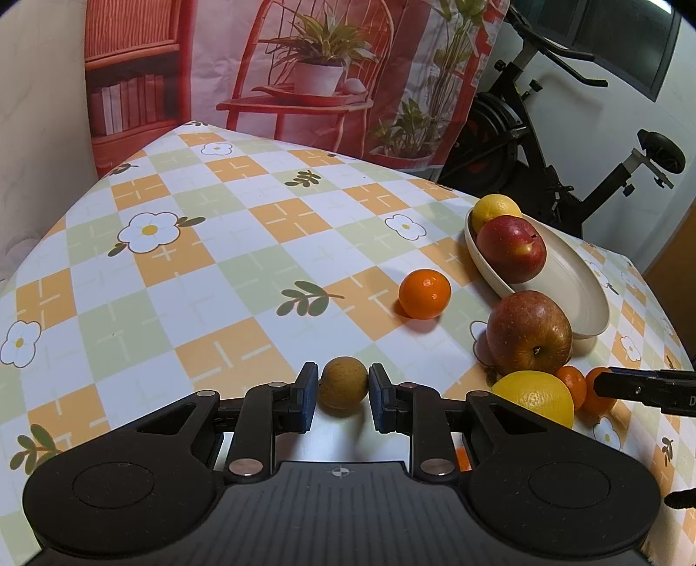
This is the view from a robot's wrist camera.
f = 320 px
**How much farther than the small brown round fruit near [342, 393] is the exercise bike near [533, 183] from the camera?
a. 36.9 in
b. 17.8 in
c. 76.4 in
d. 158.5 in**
a.

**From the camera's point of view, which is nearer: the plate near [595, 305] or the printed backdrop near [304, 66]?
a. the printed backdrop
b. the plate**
b.

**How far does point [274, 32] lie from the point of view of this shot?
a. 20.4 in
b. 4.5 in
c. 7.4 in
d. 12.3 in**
a.

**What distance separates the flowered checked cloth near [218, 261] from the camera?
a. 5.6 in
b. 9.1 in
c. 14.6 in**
b.

